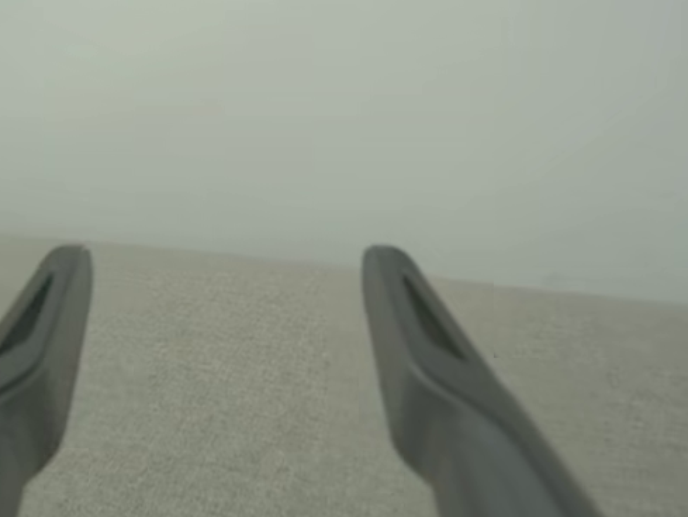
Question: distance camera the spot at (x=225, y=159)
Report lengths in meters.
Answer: Estimated at 0.659 m.

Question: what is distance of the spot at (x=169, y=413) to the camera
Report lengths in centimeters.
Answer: It's about 32.1 cm away.

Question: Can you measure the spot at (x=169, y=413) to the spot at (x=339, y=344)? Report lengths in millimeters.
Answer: Estimated: 102 mm.

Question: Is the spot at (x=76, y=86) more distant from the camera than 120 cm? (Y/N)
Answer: N

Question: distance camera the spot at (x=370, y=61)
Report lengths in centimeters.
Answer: Somewhere near 59.1 cm.

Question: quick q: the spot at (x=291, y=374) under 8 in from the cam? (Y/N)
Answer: N

